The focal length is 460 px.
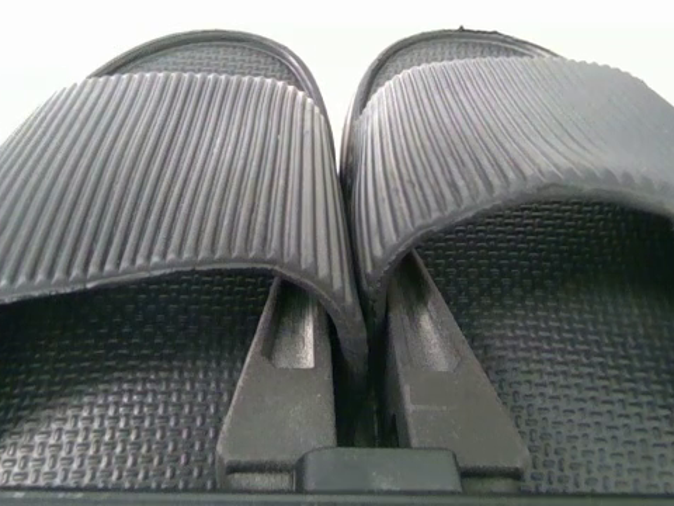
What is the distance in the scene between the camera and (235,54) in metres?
0.128

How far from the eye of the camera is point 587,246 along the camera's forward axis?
114 mm

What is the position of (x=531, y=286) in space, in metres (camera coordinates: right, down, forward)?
(0.044, 0.007, 0.107)

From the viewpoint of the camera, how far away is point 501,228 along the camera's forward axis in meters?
0.111

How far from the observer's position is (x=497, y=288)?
0.105m

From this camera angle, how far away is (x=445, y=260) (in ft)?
0.354

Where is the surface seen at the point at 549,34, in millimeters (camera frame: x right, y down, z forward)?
(165, -171, 365)

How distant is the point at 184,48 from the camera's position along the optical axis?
12.7 centimetres

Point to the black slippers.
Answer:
[188,169]

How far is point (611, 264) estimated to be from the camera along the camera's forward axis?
4.42 inches

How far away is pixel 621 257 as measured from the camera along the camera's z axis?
0.114 meters
